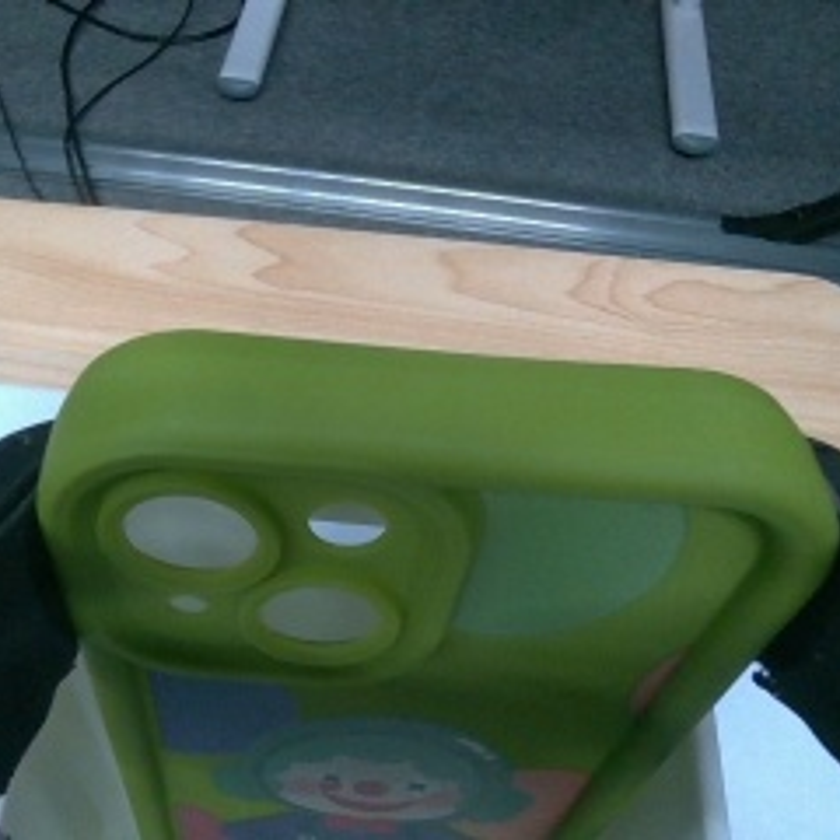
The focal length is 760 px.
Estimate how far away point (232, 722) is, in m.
0.09
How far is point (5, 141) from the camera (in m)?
1.20
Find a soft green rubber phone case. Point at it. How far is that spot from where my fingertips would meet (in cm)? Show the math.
Where the fingertips would meet: at (384, 462), depth ~ 11.2 cm
Soft green rubber phone case: at (435, 568), depth ~ 7.2 cm
Forward = object depth - fingertip depth = 7.2 - 11.2 = -4.0 cm
Right of the fingertips ~ 0.2 cm
Down from the fingertips ~ 0.8 cm
Total distance = sqrt(forward**2 + right**2 + down**2) = sqrt((-4.0)**2 + 0.2**2 + 0.8**2) = 4.1 cm
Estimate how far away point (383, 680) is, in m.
0.08
